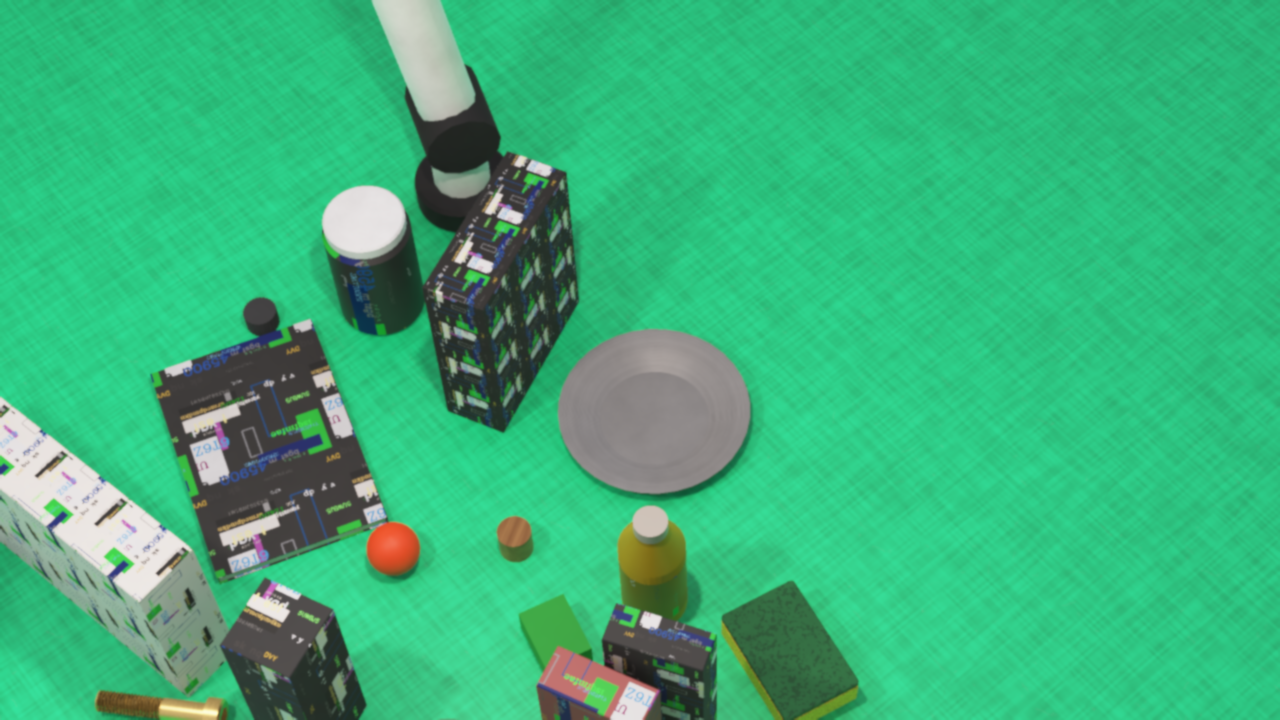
How much farther into the scene does the surface at (945, 22) lie than the box seen at (503, 291)? Tell me briefly. -> Close to 0.41 metres.
How much farther into the scene does the book seen at (267, 451) lie than the surface at (288, 682)? Tell me briefly. -> Close to 0.32 metres.
In the actual world, the jar seen at (373, 260) is how far from the bolt seen at (161, 707)? Answer in a sentence. -> My estimate is 0.45 metres.
distance camera the bolt seen at (161, 707)
Answer in a sentence. -> Its depth is about 1.84 metres.
The jar seen at (373, 260) — depth? Tell me briefly. -> Estimated at 1.97 metres.
